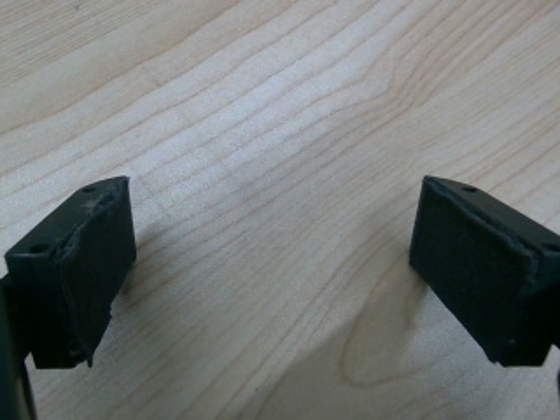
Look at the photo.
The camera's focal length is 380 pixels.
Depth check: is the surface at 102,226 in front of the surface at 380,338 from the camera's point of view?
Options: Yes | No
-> Yes
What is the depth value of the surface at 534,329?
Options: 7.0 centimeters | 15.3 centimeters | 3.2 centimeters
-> 7.0 centimeters
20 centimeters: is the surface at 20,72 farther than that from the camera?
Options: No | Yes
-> No
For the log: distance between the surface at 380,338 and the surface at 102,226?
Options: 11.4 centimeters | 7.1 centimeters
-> 7.1 centimeters
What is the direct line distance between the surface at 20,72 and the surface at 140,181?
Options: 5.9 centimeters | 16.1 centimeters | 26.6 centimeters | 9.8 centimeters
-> 5.9 centimeters
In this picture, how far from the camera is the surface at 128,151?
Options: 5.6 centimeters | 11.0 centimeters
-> 11.0 centimeters
